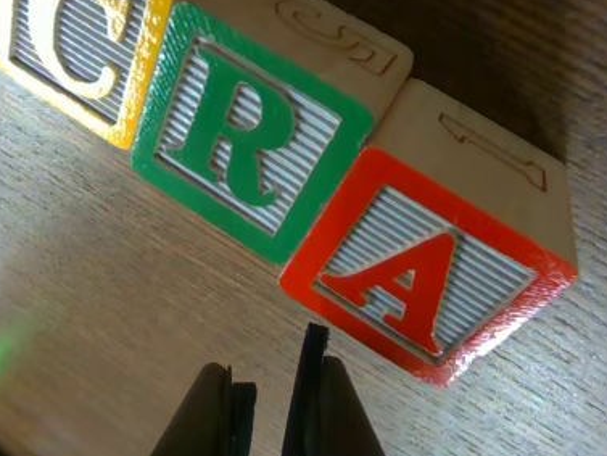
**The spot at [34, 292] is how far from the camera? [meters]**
Roughly 0.164 meters

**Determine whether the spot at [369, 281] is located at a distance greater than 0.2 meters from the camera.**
No

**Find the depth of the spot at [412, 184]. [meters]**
Roughly 0.068 meters

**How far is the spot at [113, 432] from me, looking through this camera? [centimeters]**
Roughly 19.3 centimeters

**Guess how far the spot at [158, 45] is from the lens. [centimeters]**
Roughly 6.9 centimeters

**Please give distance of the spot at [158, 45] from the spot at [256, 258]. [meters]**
Roughly 0.064 meters

